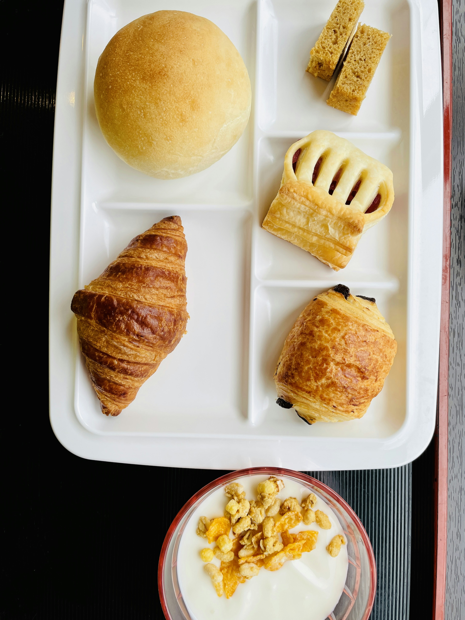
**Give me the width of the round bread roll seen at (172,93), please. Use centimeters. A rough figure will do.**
8 cm.

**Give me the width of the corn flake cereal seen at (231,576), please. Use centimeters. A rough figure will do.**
1 cm.

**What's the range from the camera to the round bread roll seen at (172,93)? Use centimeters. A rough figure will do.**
23 cm.

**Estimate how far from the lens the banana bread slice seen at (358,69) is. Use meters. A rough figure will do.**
0.25 m.

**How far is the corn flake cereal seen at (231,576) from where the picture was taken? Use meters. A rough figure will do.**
0.25 m.

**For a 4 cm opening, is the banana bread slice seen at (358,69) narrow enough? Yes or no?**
Yes.

